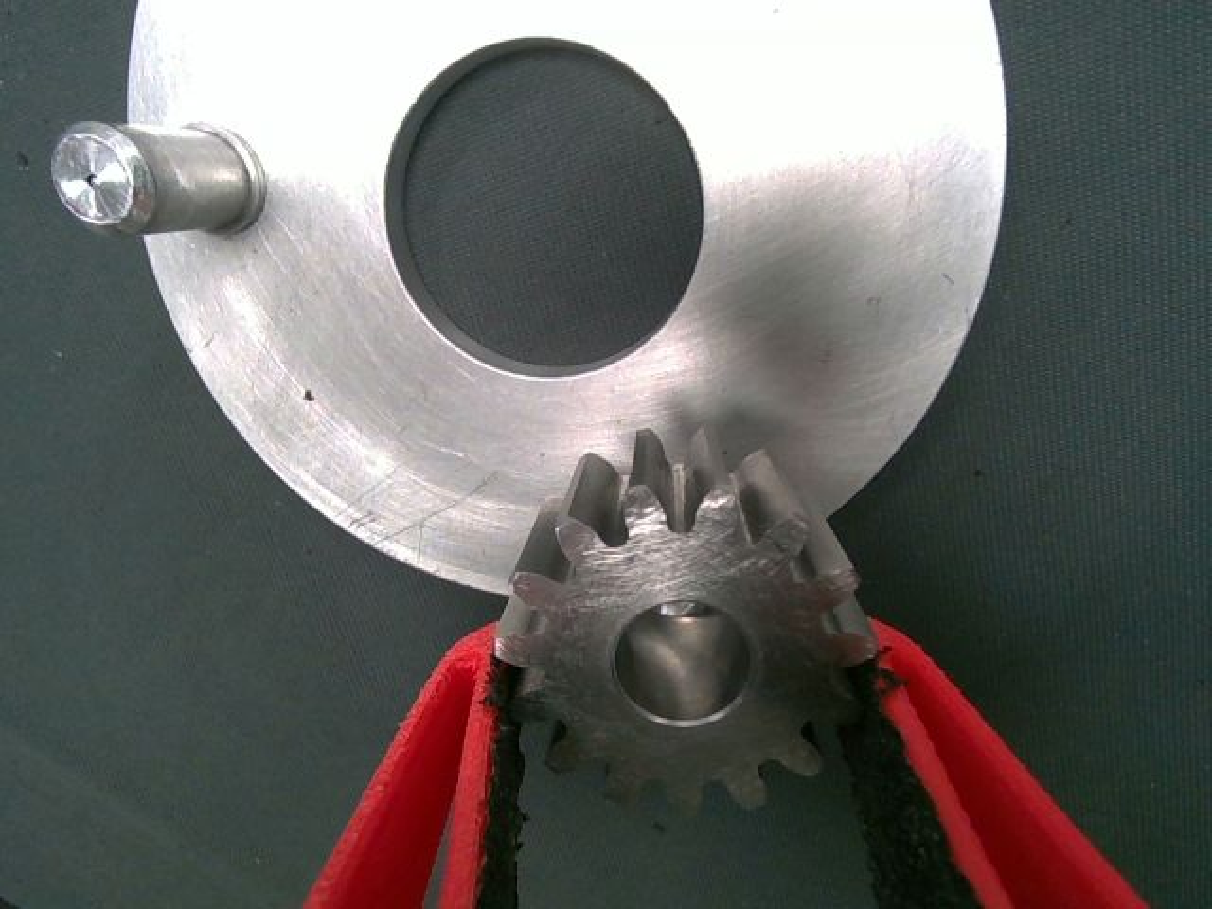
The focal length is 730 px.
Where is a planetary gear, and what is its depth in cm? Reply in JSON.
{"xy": [684, 635], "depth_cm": 8.3}
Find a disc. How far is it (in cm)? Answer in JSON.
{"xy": [851, 230], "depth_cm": 10.8}
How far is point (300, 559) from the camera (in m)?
0.146
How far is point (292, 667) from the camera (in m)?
0.156
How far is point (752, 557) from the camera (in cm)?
7.6
